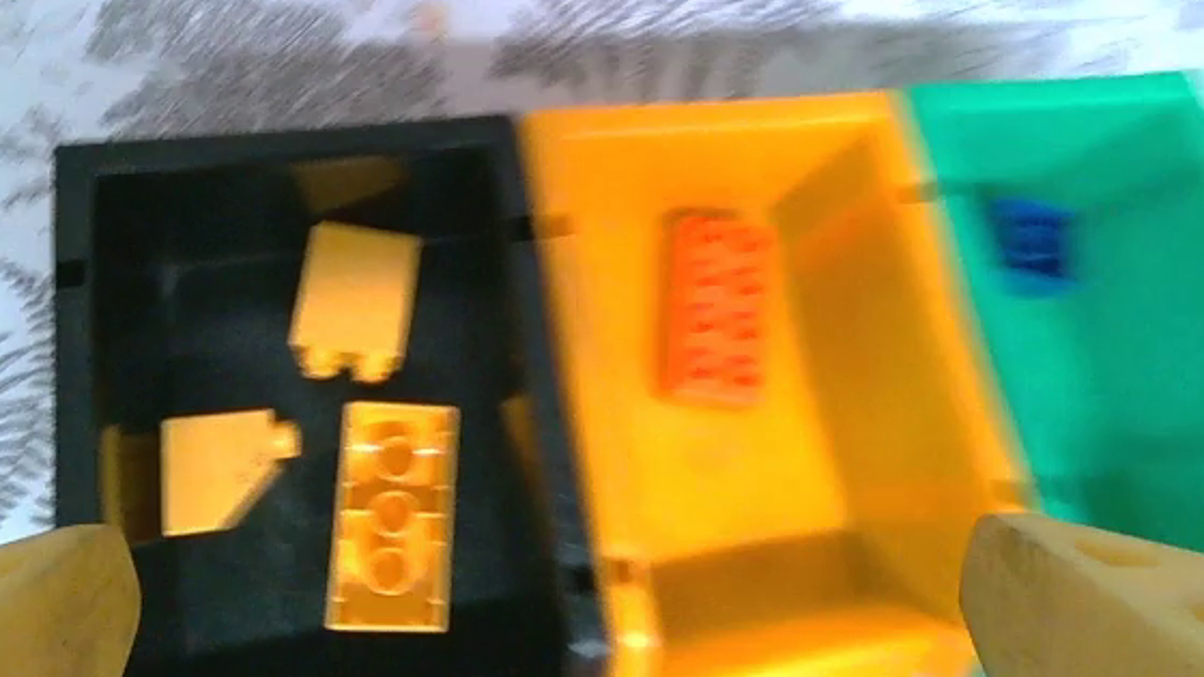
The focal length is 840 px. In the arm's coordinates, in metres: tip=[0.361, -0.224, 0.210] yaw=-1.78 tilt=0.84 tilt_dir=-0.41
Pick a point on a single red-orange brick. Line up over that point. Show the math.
Single red-orange brick: at (717, 304)
Spot straight below the gripper: (424, 569)
Error right in the image ≈ 0.096 m
Error up in the image ≈ 0.085 m
Image right, in the arm's axes = (cos(yaw), sin(yaw)) = (cos(-1.78), sin(-1.78)) = (-0.208, -0.978)
Image up, in the arm's axes = (-sin(yaw), cos(yaw)) = (0.978, -0.208)
Move = error right × image right + error up × image up = 0.096 × (-0.208, -0.978) + 0.085 × (0.978, -0.208) = (0.063, -0.112) m
Target = tip + move = (0.361, -0.224) + (0.063, -0.112) = (0.424, -0.336) m
Length of the move = √(0.063² + (-0.112)²) = 0.129 m
Lined up before moving (within 0.02 m)? 0.129 ≥ 0.02, so no
